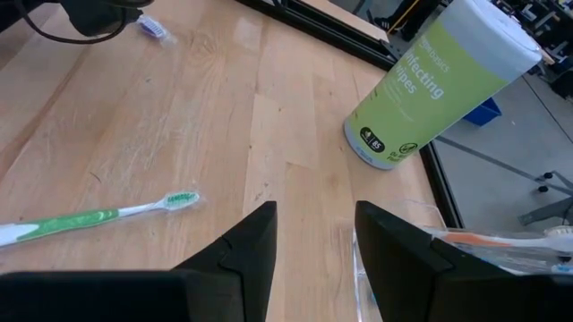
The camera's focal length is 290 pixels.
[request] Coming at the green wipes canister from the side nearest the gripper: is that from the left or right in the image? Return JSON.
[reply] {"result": "left"}
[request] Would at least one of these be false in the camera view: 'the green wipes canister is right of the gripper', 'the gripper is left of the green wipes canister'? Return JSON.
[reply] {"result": "no"}
